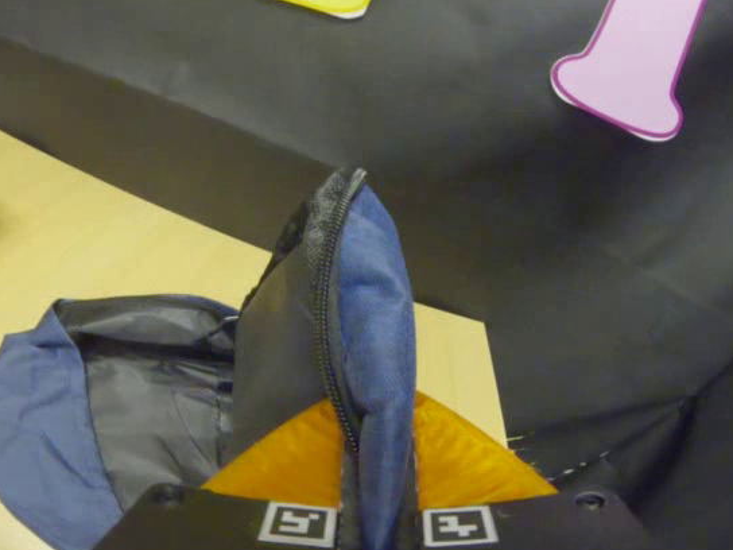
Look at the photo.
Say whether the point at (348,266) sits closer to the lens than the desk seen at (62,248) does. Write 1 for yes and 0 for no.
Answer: 1
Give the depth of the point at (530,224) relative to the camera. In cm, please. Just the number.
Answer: 50.2
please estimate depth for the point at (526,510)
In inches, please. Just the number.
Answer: 2.8
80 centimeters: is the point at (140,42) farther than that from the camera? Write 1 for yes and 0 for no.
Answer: 0
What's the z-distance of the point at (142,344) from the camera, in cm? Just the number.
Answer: 37.6
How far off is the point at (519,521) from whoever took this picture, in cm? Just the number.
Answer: 6.9
